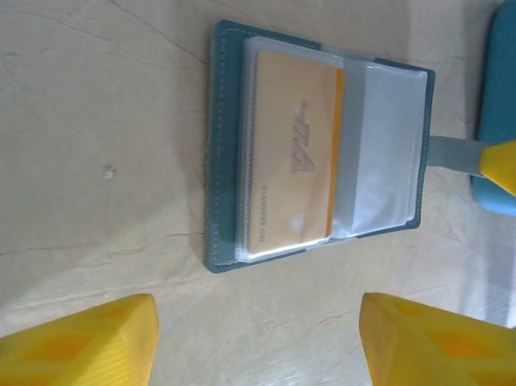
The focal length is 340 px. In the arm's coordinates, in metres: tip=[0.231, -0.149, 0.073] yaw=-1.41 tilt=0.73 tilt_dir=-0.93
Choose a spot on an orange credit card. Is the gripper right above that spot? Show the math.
Orange credit card: at (293, 151)
Where the gripper would land: (168, 255)
Error right in the image ≈ 0.056 m
Error up in the image ≈ 0.040 m
Image right, in the arm's axes = (cos(yaw), sin(yaw)) = (cos(-1.41), sin(-1.41)) = (0.160, -0.987)
Image up, in the arm's axes = (-sin(yaw), cos(yaw)) = (0.987, 0.160)
Move = error right * image right + error up * image up = 0.056 * (0.160, -0.987) + 0.040 * (0.987, 0.160) = (0.048, -0.049) m
Goal = tip + move = (0.231, -0.149) + (0.048, -0.049) = (0.279, -0.198) m
Length of the move = sqrt(0.048^2 + (-0.049)^2) = 0.069 m
Lined up (within 0.02 m)? 0.069 >= 0.02, so no
